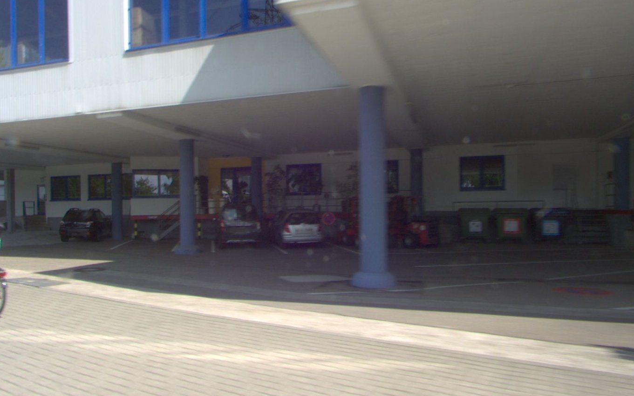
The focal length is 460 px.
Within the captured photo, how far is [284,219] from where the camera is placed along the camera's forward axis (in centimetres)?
1832

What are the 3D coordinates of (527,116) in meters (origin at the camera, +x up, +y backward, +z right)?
(2.52, -15.14, 6.75)

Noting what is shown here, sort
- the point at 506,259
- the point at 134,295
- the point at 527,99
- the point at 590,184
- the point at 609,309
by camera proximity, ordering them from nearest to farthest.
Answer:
1. the point at 609,309
2. the point at 134,295
3. the point at 527,99
4. the point at 506,259
5. the point at 590,184

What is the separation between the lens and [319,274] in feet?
41.1

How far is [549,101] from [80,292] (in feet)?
41.3

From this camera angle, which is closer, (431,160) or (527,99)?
(527,99)

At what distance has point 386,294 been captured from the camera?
897 cm

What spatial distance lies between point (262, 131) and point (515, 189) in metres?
12.2

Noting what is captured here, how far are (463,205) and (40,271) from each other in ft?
58.1

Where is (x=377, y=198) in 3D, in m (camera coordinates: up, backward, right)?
(-0.02, -9.94, 1.29)

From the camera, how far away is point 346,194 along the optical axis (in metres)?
23.0

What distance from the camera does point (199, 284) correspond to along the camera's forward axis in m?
9.76

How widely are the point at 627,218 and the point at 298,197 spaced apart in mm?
14370

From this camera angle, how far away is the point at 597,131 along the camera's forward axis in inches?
733

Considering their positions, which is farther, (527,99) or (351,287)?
(527,99)

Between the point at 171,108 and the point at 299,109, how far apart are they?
3.70 meters

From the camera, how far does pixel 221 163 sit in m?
25.9

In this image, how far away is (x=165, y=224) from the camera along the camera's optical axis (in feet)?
84.7

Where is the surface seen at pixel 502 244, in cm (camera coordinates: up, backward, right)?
(-190, -1944, 771)

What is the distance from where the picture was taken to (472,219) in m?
19.6

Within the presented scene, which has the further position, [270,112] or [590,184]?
[590,184]

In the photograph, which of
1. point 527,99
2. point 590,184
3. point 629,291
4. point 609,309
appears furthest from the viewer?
point 590,184

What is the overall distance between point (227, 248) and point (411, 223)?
7.73 meters
